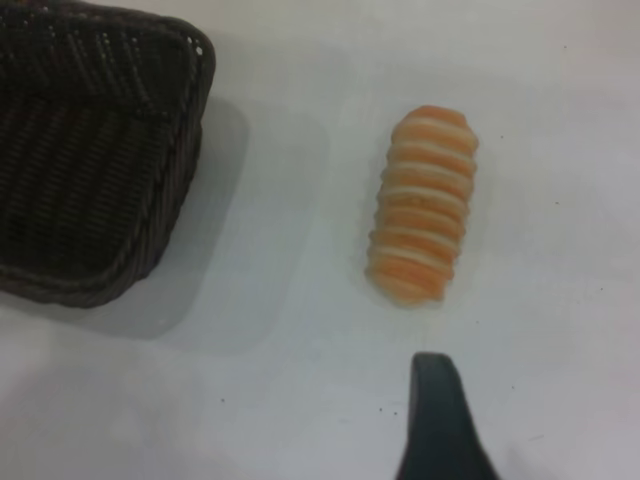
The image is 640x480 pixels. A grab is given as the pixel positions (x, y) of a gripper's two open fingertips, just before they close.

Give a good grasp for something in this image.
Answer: [[364, 196], [482, 219]]

